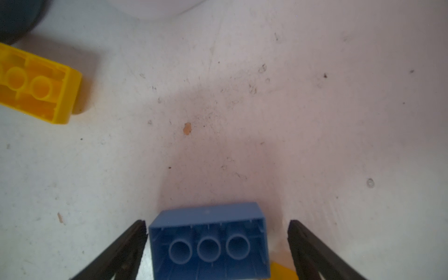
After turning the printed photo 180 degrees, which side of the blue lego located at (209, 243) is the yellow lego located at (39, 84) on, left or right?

Right.

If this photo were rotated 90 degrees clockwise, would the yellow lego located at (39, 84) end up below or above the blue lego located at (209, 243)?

Above.

